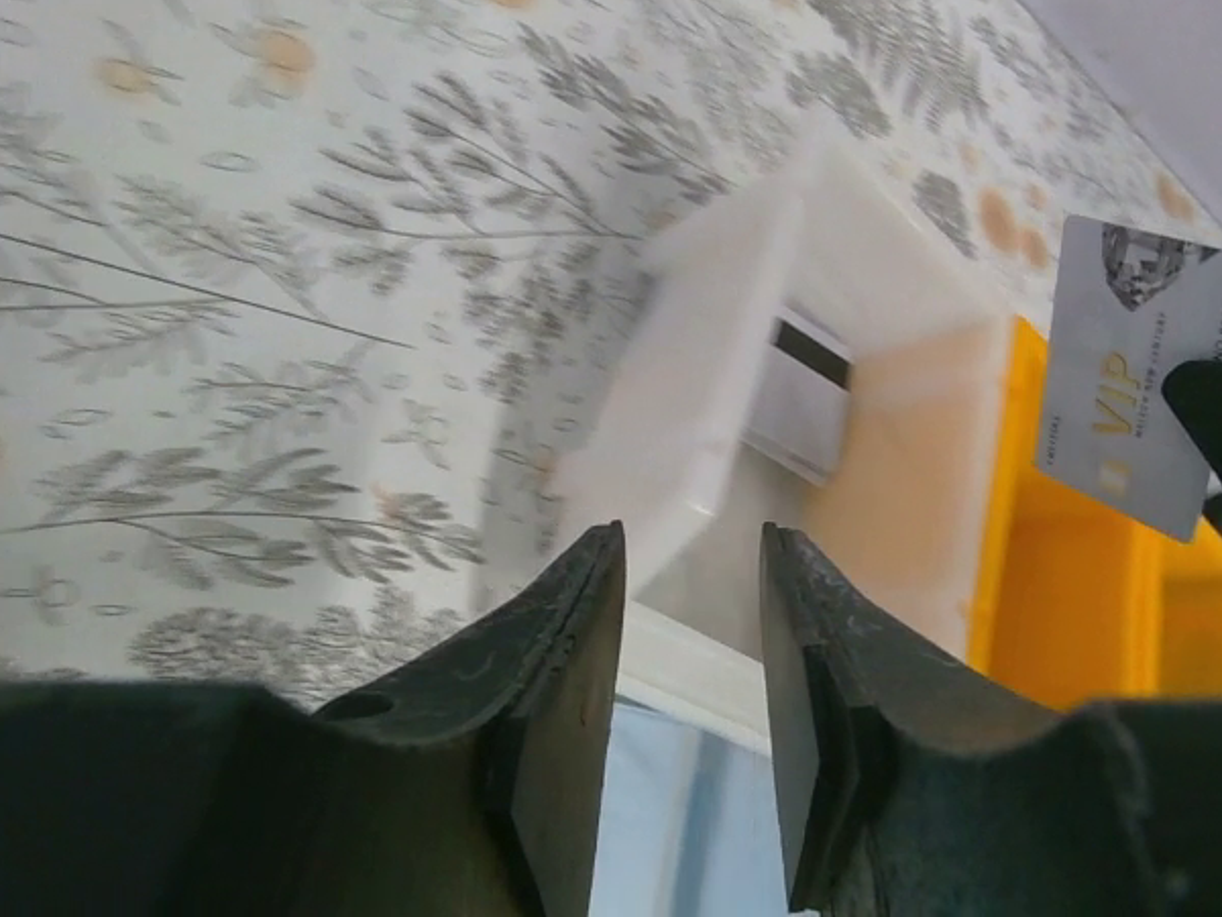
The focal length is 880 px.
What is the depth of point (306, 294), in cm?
23.5
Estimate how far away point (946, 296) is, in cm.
31.5
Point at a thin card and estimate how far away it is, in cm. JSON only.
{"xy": [1157, 294], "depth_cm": 22.4}
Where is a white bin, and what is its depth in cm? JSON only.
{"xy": [689, 367], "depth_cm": 25.1}
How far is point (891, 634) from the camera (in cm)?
9.4
